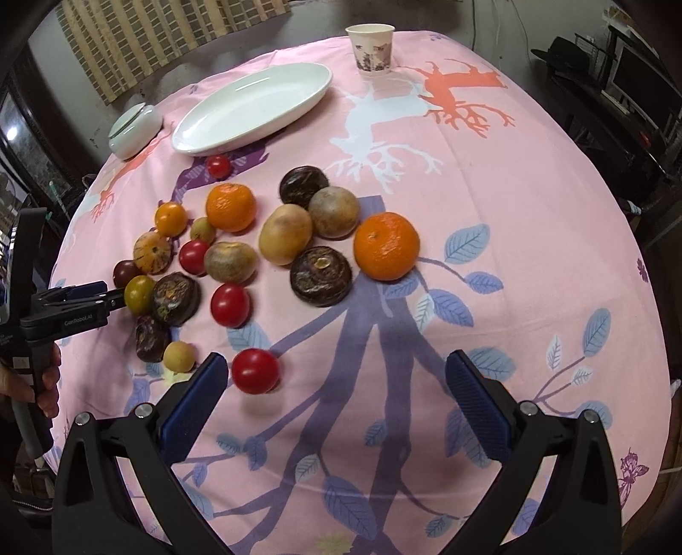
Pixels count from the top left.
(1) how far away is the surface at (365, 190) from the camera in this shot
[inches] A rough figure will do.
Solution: 9 in
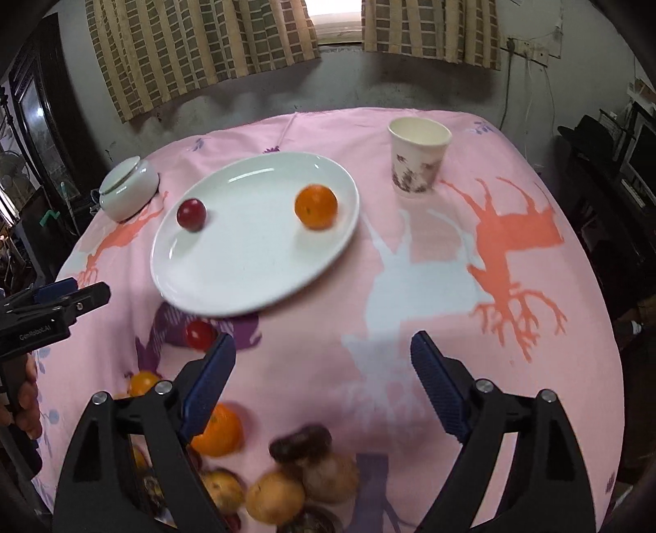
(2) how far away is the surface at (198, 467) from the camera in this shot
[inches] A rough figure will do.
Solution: 6 in
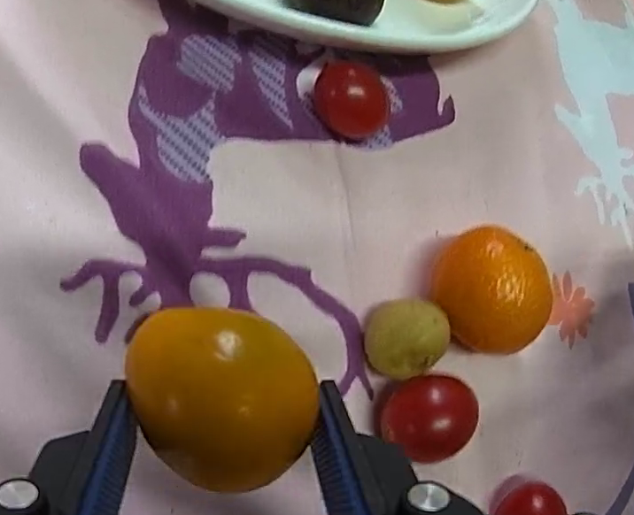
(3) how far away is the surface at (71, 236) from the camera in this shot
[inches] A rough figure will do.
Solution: 7 in
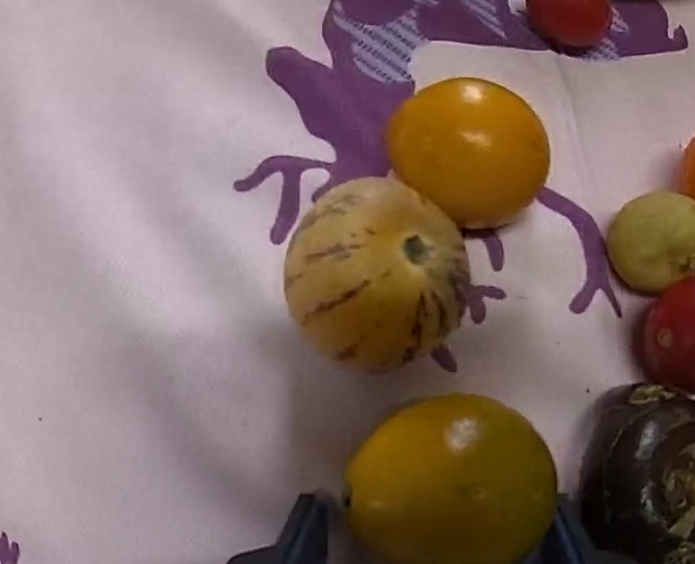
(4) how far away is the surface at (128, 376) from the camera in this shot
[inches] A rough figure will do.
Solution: 5 in
